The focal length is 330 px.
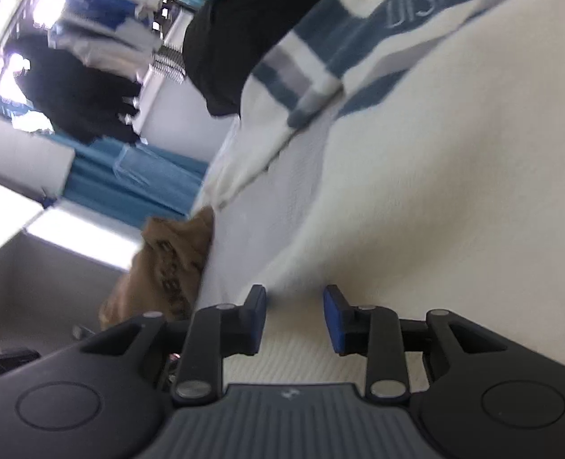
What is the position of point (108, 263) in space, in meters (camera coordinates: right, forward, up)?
(-0.863, 1.492, -0.175)

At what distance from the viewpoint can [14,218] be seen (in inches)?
51.26

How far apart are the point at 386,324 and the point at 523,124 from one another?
0.14 m

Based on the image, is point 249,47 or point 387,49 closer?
point 387,49

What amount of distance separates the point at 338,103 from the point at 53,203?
2.13 metres

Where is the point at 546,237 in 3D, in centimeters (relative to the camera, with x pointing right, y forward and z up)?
(12.4, 12.2, -0.5)

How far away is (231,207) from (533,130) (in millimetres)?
603

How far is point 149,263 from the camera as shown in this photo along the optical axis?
28.53 inches

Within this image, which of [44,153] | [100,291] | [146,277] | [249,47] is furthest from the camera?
[44,153]

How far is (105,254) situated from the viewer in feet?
5.24

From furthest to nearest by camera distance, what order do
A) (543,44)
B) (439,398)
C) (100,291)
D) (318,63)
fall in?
(100,291), (318,63), (543,44), (439,398)

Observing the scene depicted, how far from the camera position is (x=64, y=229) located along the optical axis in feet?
5.20

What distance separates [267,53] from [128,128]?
1222 mm

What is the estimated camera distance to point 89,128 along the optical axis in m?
1.38

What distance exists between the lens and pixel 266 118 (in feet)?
1.76

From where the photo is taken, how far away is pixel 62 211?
1.83 m

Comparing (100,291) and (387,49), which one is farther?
(100,291)

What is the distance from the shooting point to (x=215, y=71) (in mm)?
590

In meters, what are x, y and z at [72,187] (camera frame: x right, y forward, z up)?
(-1.448, 1.958, 0.276)

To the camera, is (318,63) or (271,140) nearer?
(318,63)

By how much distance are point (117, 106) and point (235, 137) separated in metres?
0.99

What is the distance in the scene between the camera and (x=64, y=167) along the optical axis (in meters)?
1.87

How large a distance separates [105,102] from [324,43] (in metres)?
1.34
